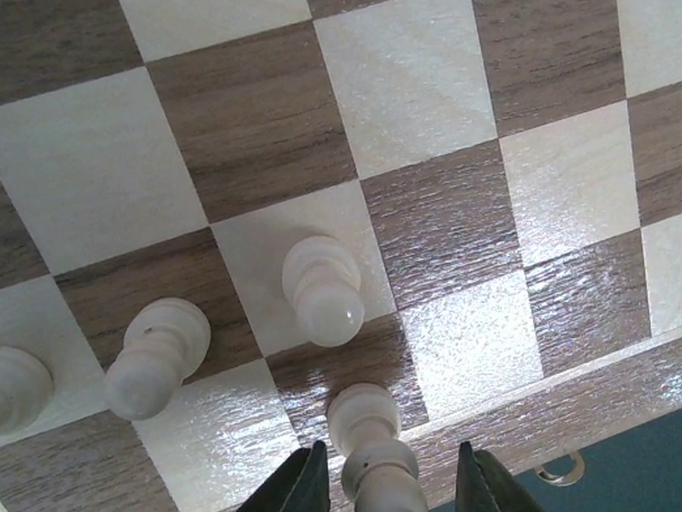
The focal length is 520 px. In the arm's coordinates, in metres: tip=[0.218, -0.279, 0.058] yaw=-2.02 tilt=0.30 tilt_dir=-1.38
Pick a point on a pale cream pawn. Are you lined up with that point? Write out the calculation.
Pale cream pawn: at (382, 485)
Spot straight below the gripper: (394, 476)
Gap right in the image ≈ -0.004 m
Gap up in the image ≈ 0.004 m
Image right, in the arm's axes = (cos(yaw), sin(yaw)) = (cos(-2.02), sin(-2.02)) = (-0.434, -0.901)
Image up, in the arm's axes = (-sin(yaw), cos(yaw)) = (0.901, -0.434)
Move = gap right × image right + gap up × image up = -0.004 × (-0.434, -0.901) + 0.004 × (0.901, -0.434) = (0.005, 0.002) m
New position = tip + move = (0.218, -0.279) + (0.005, 0.002) = (0.223, -0.277) m
Distance to move = √(0.005² + 0.002²) = 0.005 m
Lined up (within 0.02 m)? 0.005 < 0.02, so yes
